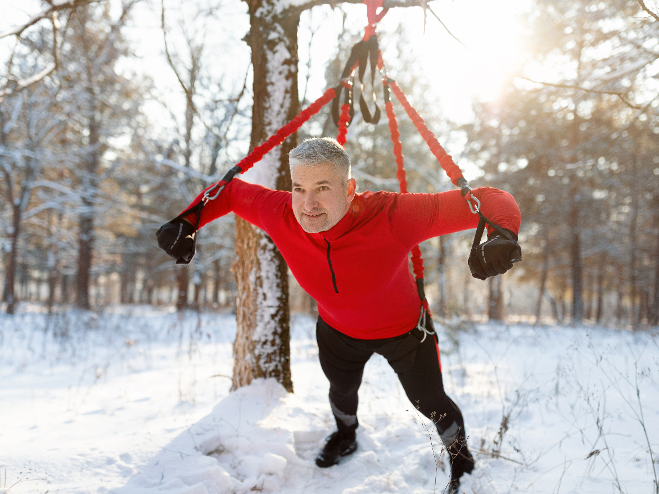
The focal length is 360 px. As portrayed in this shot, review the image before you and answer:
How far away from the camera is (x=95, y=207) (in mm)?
13372

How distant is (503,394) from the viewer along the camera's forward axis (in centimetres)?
416

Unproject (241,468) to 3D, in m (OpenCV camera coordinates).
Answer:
(-0.56, 1.40, 2.26)

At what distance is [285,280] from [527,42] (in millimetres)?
10224

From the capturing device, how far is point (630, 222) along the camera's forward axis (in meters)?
17.4

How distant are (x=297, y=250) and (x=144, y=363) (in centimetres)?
460

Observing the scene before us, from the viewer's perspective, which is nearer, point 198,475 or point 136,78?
point 198,475

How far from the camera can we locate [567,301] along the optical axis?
114 feet

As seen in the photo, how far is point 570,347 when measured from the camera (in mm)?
3327

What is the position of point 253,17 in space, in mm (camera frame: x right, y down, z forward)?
(-704, -2136, 3329)

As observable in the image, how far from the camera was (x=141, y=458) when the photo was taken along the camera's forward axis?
2305 mm

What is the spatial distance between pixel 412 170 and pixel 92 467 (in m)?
12.9

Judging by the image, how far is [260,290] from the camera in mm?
3213

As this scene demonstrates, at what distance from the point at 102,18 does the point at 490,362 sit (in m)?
11.2

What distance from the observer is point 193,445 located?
2.46 m

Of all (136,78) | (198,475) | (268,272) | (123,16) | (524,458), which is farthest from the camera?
(136,78)

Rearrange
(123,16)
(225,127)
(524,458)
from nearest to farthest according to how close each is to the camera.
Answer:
1. (524,458)
2. (123,16)
3. (225,127)

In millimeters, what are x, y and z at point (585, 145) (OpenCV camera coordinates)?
(8422, -3338, 11685)

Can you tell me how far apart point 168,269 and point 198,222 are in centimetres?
2375

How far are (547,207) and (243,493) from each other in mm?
15048

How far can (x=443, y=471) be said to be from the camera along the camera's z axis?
2442mm

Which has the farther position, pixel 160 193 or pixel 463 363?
pixel 160 193

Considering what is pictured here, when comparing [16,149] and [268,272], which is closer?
[268,272]
